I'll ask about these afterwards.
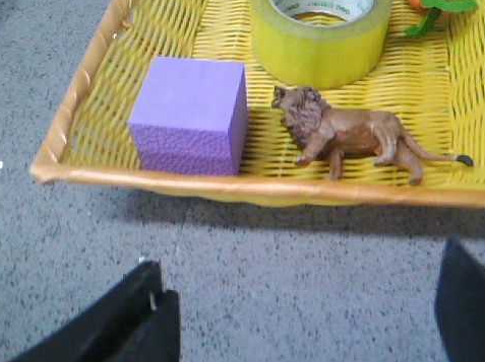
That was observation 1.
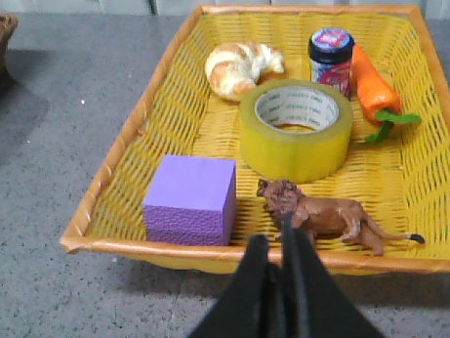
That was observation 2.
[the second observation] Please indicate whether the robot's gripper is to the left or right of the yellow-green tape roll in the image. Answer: left
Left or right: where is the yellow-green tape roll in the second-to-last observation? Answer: right
